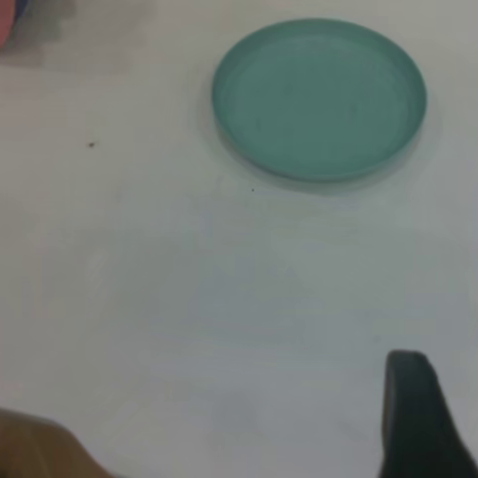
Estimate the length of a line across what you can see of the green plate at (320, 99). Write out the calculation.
Actual size ≈ 19.5 cm
Opposite edges: (212, 100), (425, 100)
Size in pixels = 425 − 212 = 213 px
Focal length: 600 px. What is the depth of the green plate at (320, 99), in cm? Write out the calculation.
Depth = focal length × actual size / size in pixels = 600 × 19.5 / 213 = 54.9 cm
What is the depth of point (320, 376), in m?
0.44
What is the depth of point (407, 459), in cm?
8.6
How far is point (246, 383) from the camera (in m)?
0.44
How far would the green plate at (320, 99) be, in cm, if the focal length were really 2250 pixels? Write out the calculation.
Depth = focal length × actual size / size in pixels = 2250 × 19.5 / 213 = 206.0 cm
